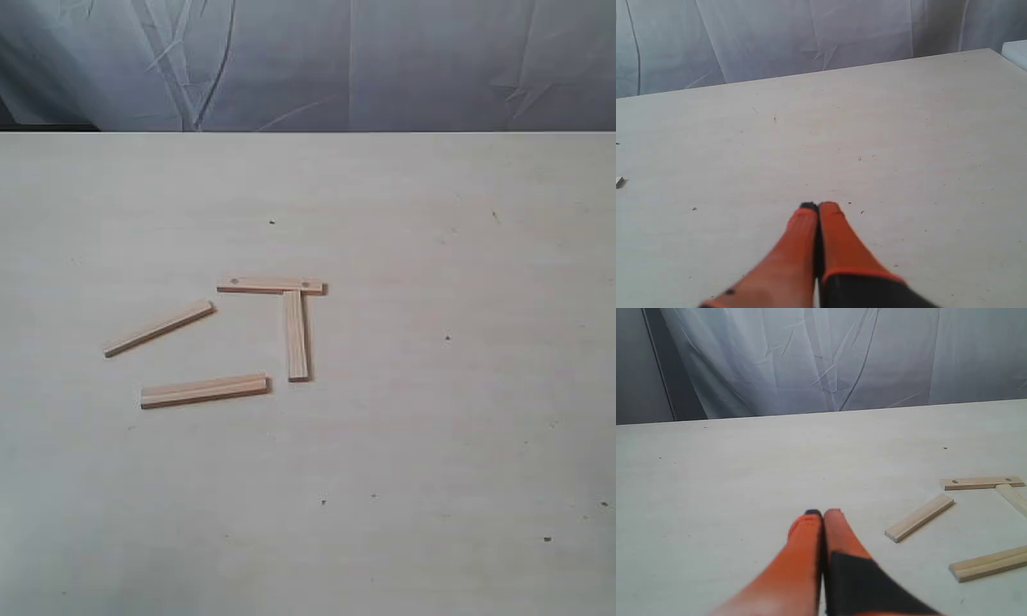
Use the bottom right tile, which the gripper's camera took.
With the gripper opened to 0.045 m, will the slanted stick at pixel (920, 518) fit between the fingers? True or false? True.
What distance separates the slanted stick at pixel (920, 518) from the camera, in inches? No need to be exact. 15 in.
